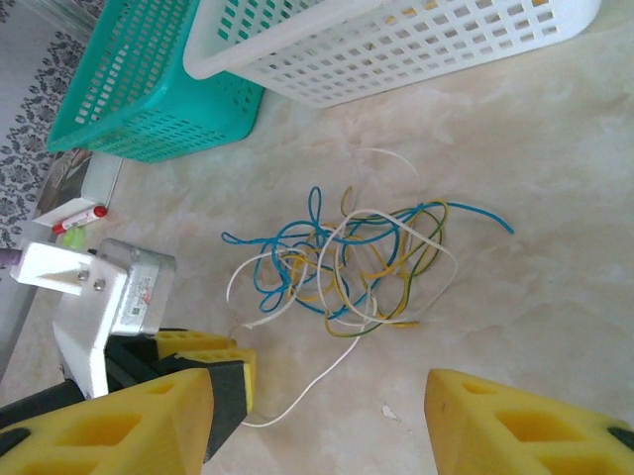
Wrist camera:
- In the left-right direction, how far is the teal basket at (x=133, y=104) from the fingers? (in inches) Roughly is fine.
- 6 inches to the left
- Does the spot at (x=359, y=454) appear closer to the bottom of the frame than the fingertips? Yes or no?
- yes
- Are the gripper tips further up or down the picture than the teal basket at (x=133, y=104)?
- down
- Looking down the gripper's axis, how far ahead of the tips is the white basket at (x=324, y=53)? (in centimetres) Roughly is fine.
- 18 centimetres
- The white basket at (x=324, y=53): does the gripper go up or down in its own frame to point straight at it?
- up
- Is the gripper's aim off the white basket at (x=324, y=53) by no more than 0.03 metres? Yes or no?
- no
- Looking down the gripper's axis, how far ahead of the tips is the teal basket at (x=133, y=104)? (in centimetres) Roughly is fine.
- 24 centimetres
